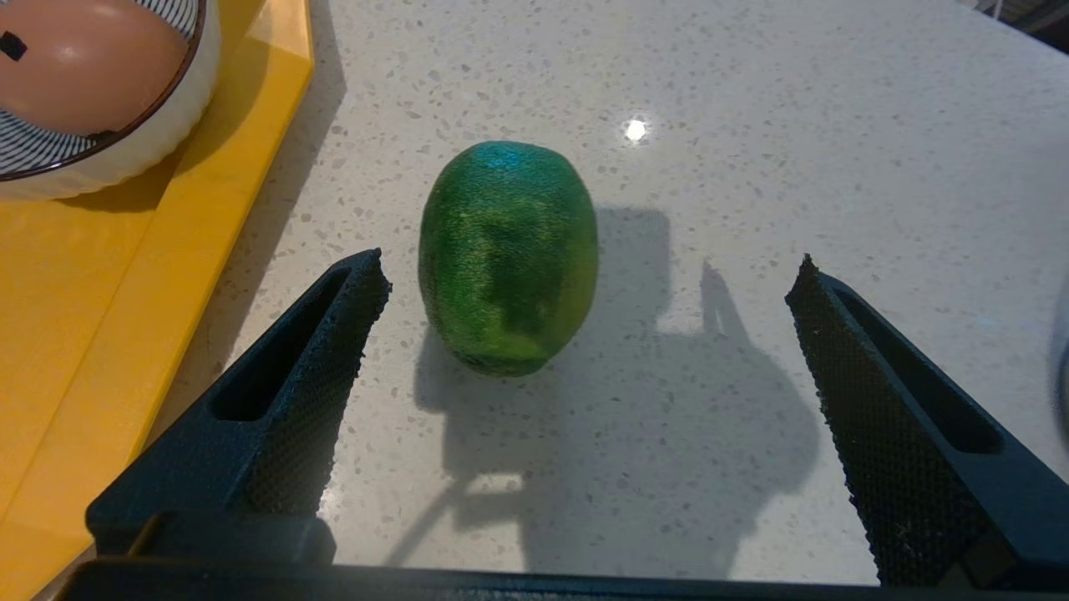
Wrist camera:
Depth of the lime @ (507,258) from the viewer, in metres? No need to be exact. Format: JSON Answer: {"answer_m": 0.17}
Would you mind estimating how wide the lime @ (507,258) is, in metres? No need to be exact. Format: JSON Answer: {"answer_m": 0.06}
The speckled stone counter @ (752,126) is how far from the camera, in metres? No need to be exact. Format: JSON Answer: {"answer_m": 0.26}
